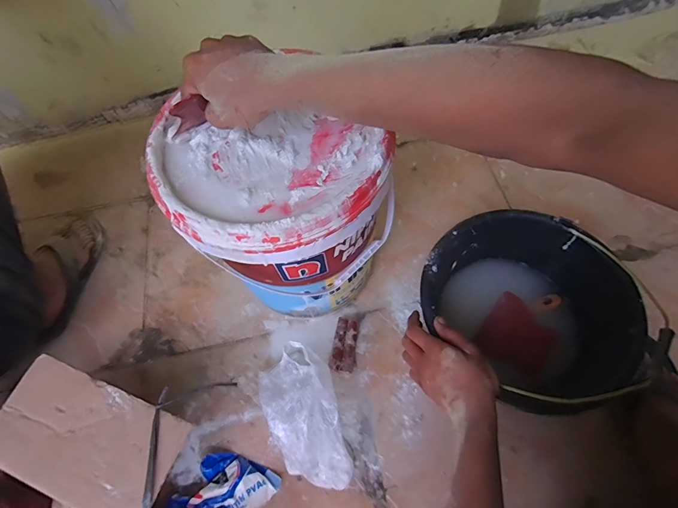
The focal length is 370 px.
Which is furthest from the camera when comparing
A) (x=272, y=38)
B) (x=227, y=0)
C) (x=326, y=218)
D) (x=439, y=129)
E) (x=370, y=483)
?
(x=272, y=38)

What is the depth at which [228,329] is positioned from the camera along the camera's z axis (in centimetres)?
72.6

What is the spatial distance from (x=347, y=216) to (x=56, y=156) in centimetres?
95.4

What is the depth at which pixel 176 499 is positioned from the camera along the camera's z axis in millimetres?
561

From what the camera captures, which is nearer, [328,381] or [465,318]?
[328,381]

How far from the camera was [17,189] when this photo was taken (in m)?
0.925

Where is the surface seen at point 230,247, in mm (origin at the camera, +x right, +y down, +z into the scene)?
(-119, -7, 408)

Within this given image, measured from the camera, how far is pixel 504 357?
0.606m

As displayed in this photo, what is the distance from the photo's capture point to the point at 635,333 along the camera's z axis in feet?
1.664

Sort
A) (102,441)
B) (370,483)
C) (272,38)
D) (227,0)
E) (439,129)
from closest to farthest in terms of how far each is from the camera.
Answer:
(439,129) < (102,441) < (370,483) < (227,0) < (272,38)

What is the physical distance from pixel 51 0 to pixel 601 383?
119.0cm

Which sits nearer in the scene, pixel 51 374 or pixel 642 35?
pixel 51 374

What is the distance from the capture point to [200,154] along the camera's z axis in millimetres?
462

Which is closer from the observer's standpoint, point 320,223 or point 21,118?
point 320,223

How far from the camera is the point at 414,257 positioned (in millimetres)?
756

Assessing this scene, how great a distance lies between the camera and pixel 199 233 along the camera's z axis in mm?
414

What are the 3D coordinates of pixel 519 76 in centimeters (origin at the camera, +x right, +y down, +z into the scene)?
(12.2, -12.0, 24.9)

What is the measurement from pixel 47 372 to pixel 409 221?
0.675m

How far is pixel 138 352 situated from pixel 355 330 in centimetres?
42.5

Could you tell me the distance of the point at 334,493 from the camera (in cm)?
59.7

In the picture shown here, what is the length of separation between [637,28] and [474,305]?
949 mm

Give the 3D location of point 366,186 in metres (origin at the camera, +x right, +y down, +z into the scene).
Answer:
(0.030, -0.075, 0.412)

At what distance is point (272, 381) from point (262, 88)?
1.447ft
